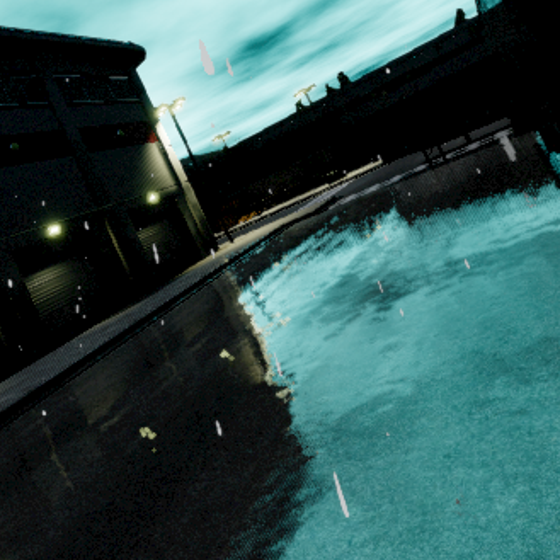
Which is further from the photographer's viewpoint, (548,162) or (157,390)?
(548,162)

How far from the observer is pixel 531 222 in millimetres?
9927

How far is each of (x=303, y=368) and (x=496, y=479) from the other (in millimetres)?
3901

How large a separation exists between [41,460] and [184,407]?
274cm

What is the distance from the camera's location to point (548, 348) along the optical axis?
18.2 ft

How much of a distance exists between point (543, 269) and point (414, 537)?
4719 millimetres

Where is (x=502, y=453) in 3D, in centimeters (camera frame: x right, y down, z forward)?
(157, 119, 438)

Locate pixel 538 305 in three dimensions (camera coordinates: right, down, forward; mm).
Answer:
(2824, 208, 6536)

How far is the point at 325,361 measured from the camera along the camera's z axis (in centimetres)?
776

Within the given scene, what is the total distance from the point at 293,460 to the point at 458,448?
1.61m

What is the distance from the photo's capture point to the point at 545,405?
15.4 ft

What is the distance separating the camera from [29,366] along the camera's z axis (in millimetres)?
19867

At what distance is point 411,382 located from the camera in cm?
609

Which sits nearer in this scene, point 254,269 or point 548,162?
point 548,162

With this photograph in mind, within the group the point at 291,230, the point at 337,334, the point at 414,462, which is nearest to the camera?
the point at 414,462

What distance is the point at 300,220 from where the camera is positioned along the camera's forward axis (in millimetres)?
31603

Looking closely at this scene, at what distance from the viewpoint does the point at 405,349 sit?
22.8ft

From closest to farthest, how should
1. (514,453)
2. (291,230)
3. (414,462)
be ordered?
(514,453), (414,462), (291,230)

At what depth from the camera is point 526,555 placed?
11.4 feet

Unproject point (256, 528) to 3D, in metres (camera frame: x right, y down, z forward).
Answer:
(-0.23, 1.95, 4.78)

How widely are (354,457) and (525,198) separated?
8725 millimetres

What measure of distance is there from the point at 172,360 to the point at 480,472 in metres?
8.51

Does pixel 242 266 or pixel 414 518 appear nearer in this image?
pixel 414 518
